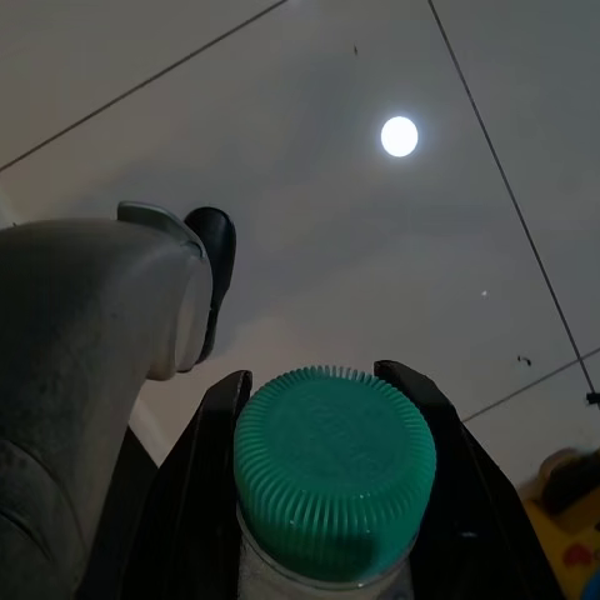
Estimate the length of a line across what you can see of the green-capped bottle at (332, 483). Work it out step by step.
Real size ≈ 2.6 cm
Edges: (235, 483), (433, 483)
Apparent size = 433 − 235 = 198 px
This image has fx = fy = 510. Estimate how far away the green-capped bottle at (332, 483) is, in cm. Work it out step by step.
Depth = focal length × real size / apparent size = 510 × 2.6 / 198 = 6.7 cm
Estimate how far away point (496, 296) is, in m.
0.645
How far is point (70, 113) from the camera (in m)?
0.580
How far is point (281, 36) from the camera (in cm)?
57.3
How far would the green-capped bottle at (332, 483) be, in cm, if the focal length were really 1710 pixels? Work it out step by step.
Depth = focal length × real size / apparent size = 1710 × 2.6 / 198 = 22.5 cm
